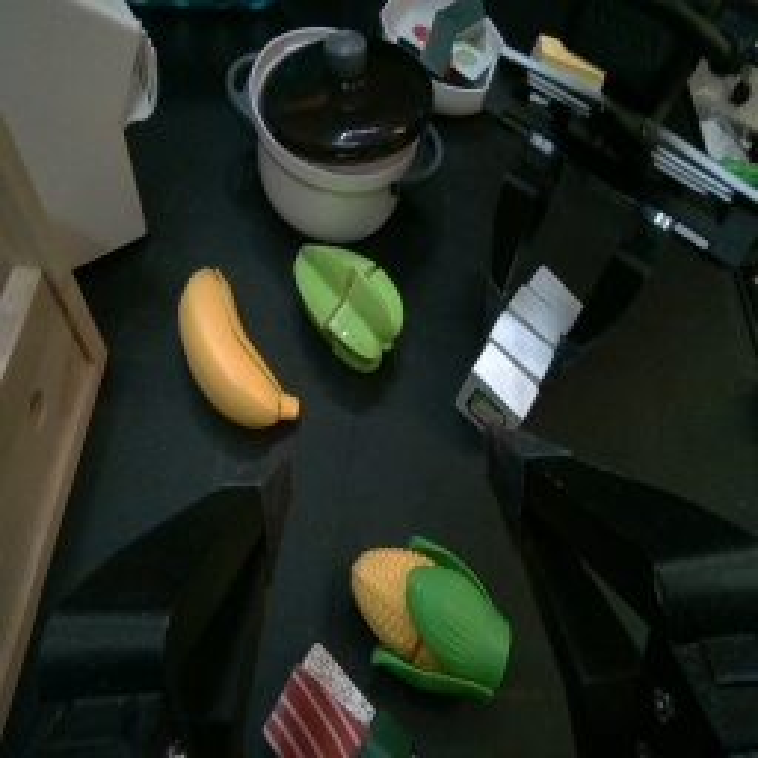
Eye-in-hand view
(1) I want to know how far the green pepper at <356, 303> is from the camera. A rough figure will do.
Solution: about 29 centimetres
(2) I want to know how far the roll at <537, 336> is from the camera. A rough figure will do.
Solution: about 29 centimetres
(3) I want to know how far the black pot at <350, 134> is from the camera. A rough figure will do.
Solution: about 30 centimetres
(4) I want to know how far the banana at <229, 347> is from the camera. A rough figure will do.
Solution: about 27 centimetres
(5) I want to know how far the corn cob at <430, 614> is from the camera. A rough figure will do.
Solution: about 22 centimetres
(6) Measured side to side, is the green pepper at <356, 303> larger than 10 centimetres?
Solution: no
